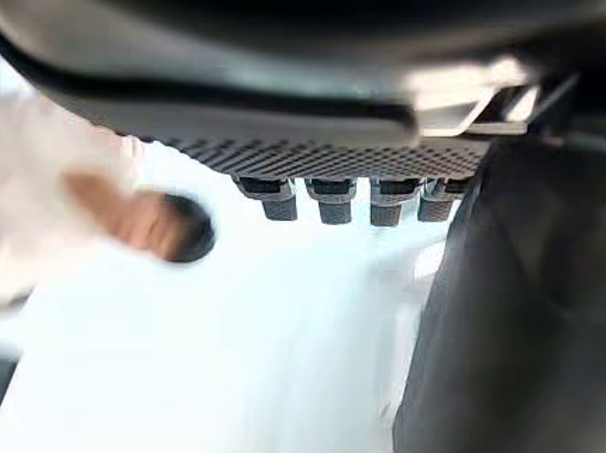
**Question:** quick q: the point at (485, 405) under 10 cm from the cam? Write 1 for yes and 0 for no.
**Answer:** 1

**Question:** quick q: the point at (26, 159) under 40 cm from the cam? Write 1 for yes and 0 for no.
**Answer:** 0

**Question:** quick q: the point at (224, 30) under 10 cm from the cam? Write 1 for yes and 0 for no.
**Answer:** 1

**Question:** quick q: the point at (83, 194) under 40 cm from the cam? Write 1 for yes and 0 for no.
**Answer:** 0

